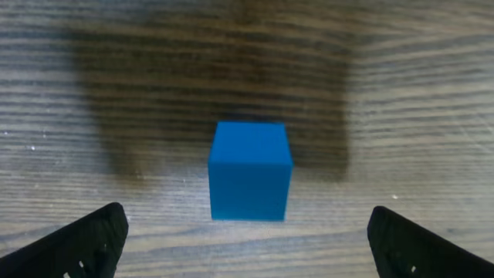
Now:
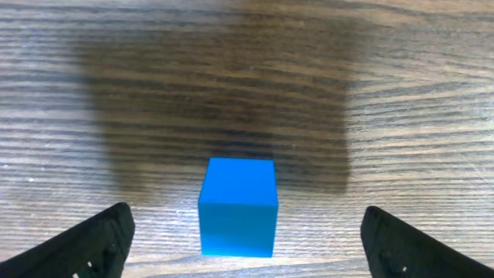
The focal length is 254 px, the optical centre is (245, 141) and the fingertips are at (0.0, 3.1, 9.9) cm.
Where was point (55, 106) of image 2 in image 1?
[55, 66]
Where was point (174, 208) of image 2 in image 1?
[180, 178]
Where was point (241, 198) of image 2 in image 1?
[253, 158]
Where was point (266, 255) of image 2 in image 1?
[278, 218]
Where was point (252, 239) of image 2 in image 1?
[264, 202]
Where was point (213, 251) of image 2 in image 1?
[224, 214]
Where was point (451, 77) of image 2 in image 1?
[476, 29]
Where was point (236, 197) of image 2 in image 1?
[248, 157]
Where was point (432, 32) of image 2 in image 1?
out of view
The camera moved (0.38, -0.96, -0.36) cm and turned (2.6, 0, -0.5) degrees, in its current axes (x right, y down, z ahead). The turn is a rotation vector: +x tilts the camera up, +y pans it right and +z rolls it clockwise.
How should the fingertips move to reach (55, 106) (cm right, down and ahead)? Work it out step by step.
Match in image 1: (55, 66)
Lens distortion: small
Without the rotation = (55, 66) rotated by (-2.6, 0, 0.5) degrees = (58, 77)
Disparity in y = 77 − 106 = -29 px
Pixels from centre = 77 − 141 = -64 px
Depth = (focal length × move down − pixels from centre × move ahead) / disparity = (254 × (-0.96) − (-64) × (-0.36)) / (-29) = (-243.84 − 23.04) / (-29) = -266.88 / (-29) = 9.2 cm
Right of the camera = (x − centre x) × depth / focal length = (55 − 245) × 9.2 / 254 = -6.9 cm
Down from the camera = (y − centre y) × depth / focal length = (106 − 141) × 9.2 / 254 = -1.3 cm
Offset = (right, down, depth) − fingertips = (-6.9, -1.3, 9.2) − (0.0, 3.1, 9.9) = (-6.9, -4.4, -0.7) cm
Between the fingers? no
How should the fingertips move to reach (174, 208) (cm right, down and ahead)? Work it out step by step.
Match in image 1: (180, 178)
Lens distortion: small
Without the rotation = (180, 178) rotated by (-2.6, 0, 0.5) degrees = (179, 189)
Disparity in y = 189 − 208 = -19 px
Pixels from centre = 189 − 141 = 48 px
Depth = (focal length × move down − pixels from centre × move ahead) / disparity = (254 × (-0.96) − 48 × (-0.36)) / (-19) = (-243.84 − (-17.28)) / (-19) = -226.56 / (-19) = 11.9 cm
Right of the camera = (x − centre x) × depth / focal length = (174 − 245) × 11.9 / 254 = -3.3 cm
Down from the camera = (y − centre y) × depth / focal length = (208 − 141) × 11.9 / 254 = 3.1 cm
Offset = (right, down, depth) − fingertips = (-3.3, 3.1, 11.9) − (0.0, 3.1, 9.9) = (-3.3, 0.0, 2.0) cm
Between the fingers? no
